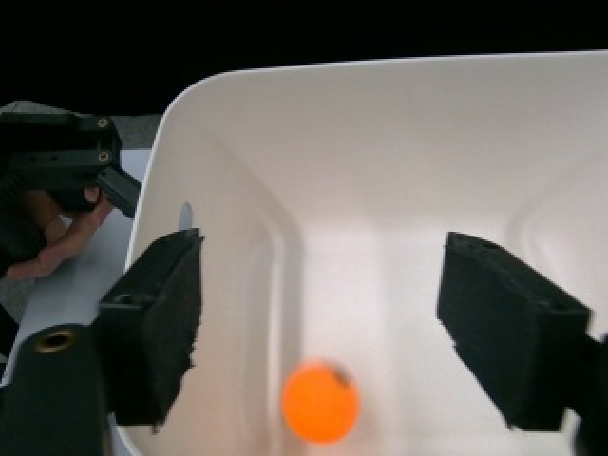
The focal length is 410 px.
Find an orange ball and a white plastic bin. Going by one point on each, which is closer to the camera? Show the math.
Orange ball: pixel (322, 394), depth ≈ 23.3 cm
White plastic bin: pixel (333, 162), depth ≈ 26.3 cm
Compare the depths: 23.3 < 26.3
Answer: orange ball
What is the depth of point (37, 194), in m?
0.255
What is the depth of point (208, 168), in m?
0.231
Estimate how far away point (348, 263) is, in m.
0.309
